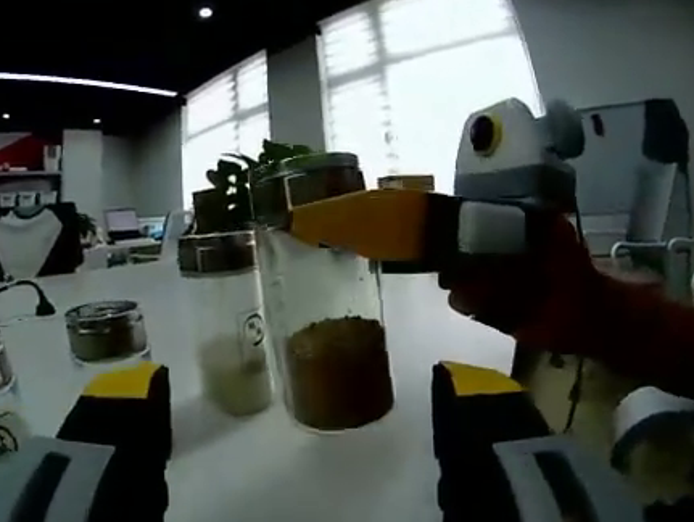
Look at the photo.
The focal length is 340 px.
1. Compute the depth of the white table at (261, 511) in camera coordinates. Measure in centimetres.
Approximately 12.0 cm.
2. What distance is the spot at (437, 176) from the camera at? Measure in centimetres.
228.5 cm.
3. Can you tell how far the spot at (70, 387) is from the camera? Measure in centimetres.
It's 20.0 cm away.
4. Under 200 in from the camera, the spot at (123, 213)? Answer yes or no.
Yes
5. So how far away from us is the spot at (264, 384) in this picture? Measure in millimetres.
Roughly 216 mm.
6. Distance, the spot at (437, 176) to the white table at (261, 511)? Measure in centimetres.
About 237.3 cm apart.
